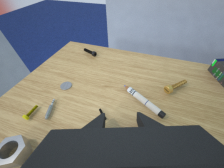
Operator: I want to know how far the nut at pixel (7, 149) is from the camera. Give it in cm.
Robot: 14.9 cm.
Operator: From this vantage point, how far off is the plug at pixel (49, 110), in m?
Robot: 0.189 m.
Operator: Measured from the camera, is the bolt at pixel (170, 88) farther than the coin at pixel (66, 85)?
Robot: Nope.
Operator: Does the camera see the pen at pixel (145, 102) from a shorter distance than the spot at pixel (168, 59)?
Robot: Yep.
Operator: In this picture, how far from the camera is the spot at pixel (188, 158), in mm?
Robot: 65 mm.
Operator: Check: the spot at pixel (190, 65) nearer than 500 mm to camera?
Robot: Yep.
